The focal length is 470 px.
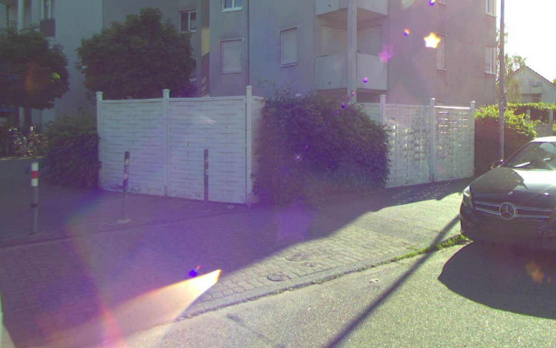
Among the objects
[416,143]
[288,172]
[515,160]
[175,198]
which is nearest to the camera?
[515,160]

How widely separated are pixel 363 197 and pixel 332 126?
146 centimetres

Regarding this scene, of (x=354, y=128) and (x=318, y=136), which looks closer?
(x=318, y=136)

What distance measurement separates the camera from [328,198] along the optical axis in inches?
351

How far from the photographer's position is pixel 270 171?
829 centimetres

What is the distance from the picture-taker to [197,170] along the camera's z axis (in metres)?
8.89

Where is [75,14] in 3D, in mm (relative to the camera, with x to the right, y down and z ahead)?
(-9940, -7547, 23443)

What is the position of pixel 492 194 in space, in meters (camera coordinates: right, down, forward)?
(2.59, 0.25, 5.54)

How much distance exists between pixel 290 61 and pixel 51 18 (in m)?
13.6

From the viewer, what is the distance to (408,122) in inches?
419

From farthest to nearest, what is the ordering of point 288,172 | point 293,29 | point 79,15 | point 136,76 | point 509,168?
point 79,15, point 293,29, point 136,76, point 288,172, point 509,168

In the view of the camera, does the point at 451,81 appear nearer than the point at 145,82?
No

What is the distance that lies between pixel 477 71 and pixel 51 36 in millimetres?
21151

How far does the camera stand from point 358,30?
59.9ft

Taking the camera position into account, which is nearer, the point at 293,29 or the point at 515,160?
the point at 515,160

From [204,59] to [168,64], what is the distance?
11933 millimetres

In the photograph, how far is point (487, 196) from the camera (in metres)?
5.57

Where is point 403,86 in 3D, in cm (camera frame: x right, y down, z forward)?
(483, -323, 1751)

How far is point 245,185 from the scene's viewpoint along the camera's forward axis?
8.34 meters

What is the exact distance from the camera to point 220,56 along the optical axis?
21.5 meters

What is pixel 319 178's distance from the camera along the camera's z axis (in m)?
8.67

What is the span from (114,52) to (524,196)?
13.4 meters

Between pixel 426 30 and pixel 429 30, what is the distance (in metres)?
0.17
